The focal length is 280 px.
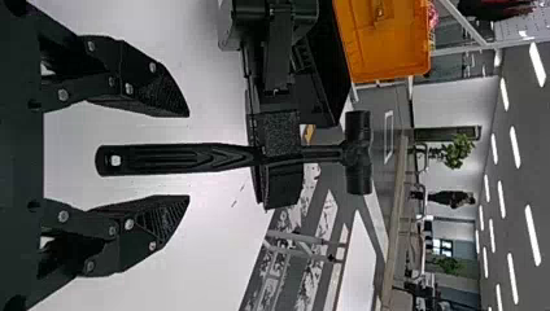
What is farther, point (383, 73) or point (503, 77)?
point (503, 77)

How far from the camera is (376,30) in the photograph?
0.64 metres

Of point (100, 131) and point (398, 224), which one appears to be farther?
point (398, 224)

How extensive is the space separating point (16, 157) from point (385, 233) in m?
6.95

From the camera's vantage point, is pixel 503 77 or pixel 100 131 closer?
pixel 100 131

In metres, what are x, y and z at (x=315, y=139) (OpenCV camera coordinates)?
(0.371, -0.153, 2.876)

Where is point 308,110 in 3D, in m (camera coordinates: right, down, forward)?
(0.060, -0.092, 0.595)

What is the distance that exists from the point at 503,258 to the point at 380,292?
4.56 metres

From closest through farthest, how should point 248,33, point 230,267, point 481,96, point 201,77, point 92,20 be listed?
point 248,33, point 92,20, point 201,77, point 230,267, point 481,96

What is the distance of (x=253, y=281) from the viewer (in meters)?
1.90

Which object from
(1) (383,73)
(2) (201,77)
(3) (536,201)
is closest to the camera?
(2) (201,77)

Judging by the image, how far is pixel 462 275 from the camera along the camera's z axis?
1110.8 cm

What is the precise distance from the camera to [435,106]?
30.729 feet

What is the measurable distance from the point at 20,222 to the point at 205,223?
15.28 inches

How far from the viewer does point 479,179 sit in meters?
10.35

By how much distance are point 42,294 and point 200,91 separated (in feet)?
1.31

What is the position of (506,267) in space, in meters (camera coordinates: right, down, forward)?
(6.037, 3.020, 7.425)

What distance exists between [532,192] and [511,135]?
6.286ft

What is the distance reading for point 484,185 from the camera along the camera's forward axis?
34.098 ft

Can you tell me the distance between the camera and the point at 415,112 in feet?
32.00

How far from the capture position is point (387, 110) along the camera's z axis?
253.53 inches

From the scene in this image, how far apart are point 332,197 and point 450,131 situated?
841.1 cm

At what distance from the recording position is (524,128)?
617.7 centimetres
